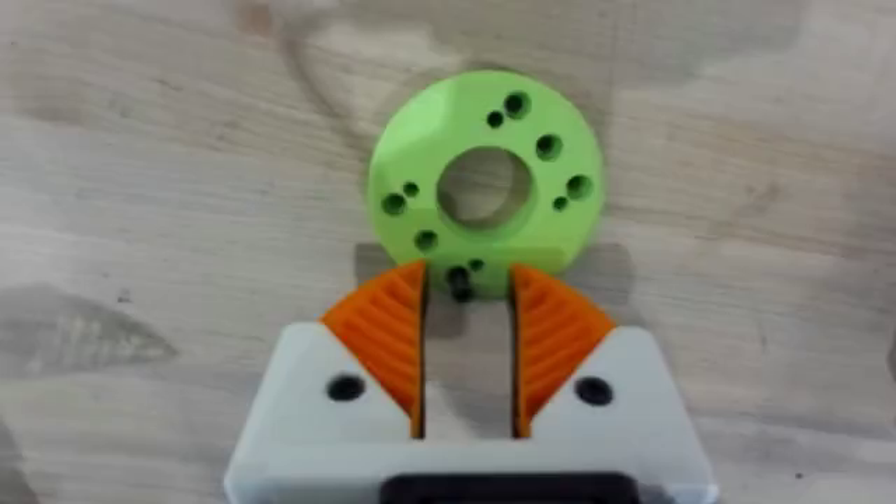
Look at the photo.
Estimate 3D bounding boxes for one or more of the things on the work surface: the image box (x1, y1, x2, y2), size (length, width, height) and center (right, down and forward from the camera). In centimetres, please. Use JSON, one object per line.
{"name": "green round plastic disc", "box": [368, 70, 605, 298], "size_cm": [8.4, 7.1, 4.4], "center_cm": [1.6, -2.7, 18.4]}

